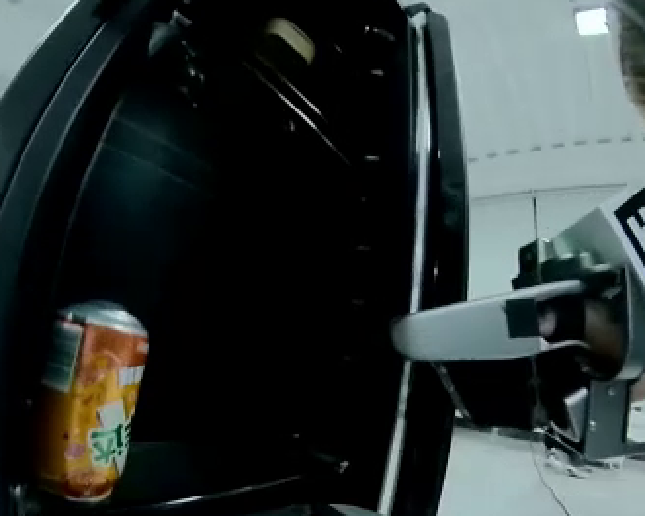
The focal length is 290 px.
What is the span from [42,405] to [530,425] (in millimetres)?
304

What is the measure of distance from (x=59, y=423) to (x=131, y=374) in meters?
0.049

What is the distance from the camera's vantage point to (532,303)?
5.02 inches

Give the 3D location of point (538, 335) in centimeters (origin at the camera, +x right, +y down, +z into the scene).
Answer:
(10.6, 3.1, 12.3)

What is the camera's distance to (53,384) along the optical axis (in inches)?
4.40

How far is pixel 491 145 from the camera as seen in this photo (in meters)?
2.932

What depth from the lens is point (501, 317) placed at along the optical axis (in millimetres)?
126

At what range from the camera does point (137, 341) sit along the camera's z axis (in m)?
0.148

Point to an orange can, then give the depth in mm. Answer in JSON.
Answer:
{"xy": [88, 401], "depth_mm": 117}

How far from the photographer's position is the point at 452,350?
0.415ft

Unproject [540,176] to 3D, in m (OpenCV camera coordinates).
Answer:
(2.229, -0.973, 2.805)

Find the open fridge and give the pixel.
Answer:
[219, 245]

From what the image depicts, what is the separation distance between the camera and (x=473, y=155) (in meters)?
3.123

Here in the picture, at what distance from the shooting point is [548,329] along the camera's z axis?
0.127 m

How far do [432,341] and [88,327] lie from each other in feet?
0.575
